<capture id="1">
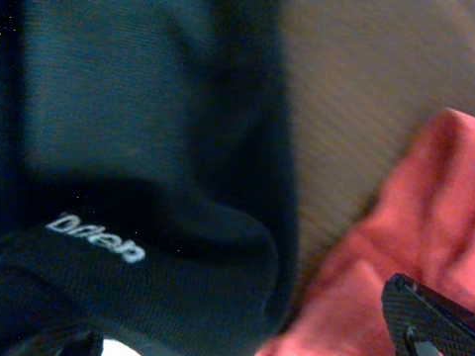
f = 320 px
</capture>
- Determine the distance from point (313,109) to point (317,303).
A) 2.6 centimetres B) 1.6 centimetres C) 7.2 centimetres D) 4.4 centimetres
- C) 7.2 centimetres
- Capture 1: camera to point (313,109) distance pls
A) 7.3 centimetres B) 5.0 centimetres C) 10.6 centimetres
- C) 10.6 centimetres
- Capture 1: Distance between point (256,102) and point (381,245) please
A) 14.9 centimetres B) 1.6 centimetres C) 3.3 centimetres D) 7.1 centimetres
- D) 7.1 centimetres
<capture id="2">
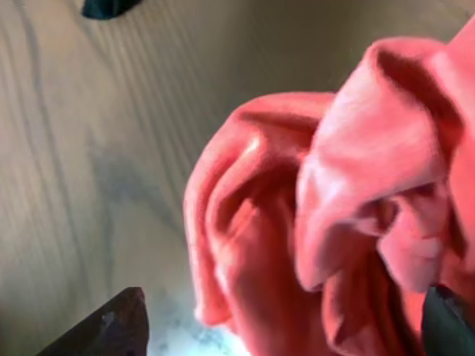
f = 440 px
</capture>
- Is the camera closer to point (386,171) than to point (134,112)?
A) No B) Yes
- B) Yes
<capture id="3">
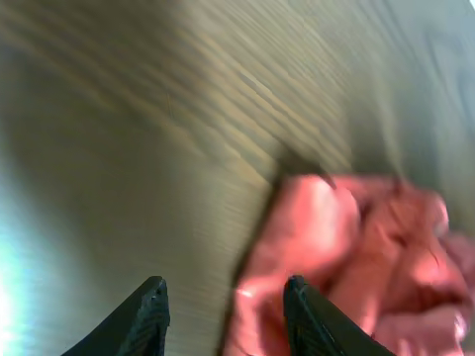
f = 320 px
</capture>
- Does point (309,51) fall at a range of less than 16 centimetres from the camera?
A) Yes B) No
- B) No
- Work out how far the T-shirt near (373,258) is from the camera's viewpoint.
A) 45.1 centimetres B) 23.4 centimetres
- B) 23.4 centimetres
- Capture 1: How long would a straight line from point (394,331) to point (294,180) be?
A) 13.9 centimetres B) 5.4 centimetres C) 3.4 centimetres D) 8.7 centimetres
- B) 5.4 centimetres
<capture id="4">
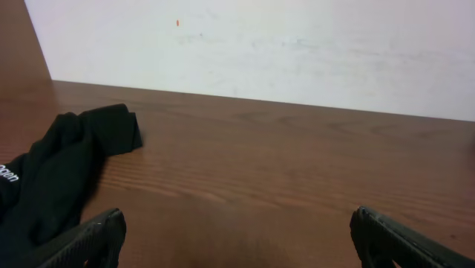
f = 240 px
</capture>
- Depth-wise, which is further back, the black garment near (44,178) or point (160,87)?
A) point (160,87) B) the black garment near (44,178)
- A) point (160,87)
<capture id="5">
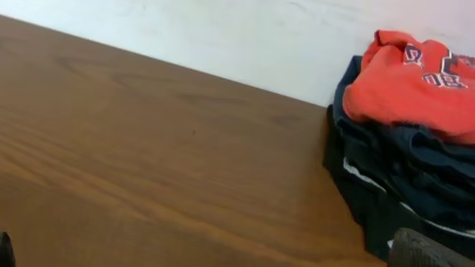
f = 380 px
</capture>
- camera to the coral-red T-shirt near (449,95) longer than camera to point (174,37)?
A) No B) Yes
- A) No
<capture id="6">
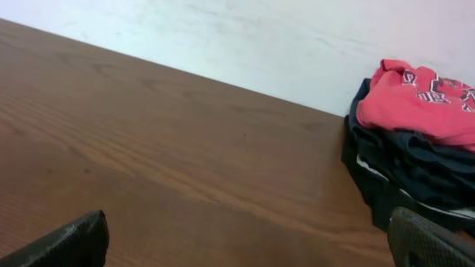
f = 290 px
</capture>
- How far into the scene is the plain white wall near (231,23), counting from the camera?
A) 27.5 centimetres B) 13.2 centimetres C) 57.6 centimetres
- C) 57.6 centimetres
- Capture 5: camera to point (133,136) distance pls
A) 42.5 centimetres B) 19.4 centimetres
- A) 42.5 centimetres
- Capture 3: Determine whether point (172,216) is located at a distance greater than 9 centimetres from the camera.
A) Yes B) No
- A) Yes
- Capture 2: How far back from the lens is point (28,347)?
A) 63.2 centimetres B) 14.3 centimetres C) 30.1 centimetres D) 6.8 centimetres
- C) 30.1 centimetres
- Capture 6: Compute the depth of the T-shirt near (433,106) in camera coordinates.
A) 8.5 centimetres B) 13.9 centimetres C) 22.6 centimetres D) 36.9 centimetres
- D) 36.9 centimetres
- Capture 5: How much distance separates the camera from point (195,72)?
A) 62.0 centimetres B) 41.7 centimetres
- A) 62.0 centimetres
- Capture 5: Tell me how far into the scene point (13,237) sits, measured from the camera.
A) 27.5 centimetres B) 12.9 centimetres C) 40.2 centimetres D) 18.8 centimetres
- A) 27.5 centimetres
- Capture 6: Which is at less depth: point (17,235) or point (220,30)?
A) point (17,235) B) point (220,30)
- A) point (17,235)
